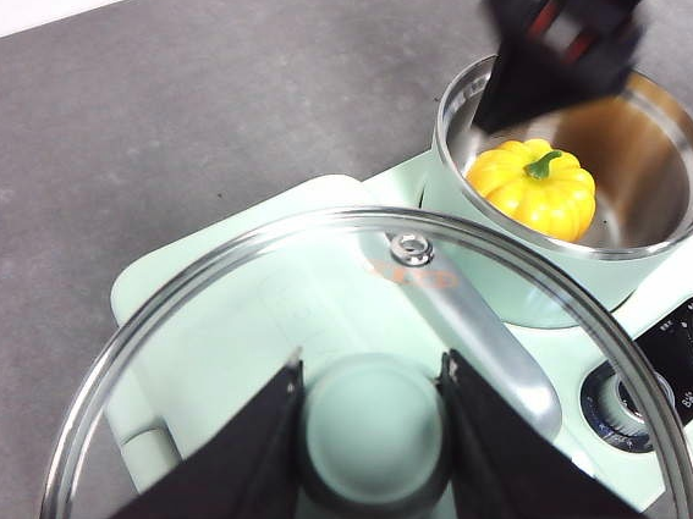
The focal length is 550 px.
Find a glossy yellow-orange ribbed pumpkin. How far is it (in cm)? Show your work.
Pixel: (534, 188)
Opposite edges: (484, 153), (593, 216)
Size in the image = sqrt((593 - 484)^2 + (216 - 153)^2) = 126 px
Physical size: about 7.7 cm
Distance = focal length * physical size / size in the image = 550 * 7.7 / 126 = 33.6 cm
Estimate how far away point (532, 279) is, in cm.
18.5
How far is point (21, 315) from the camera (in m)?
0.38
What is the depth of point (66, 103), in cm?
49.7
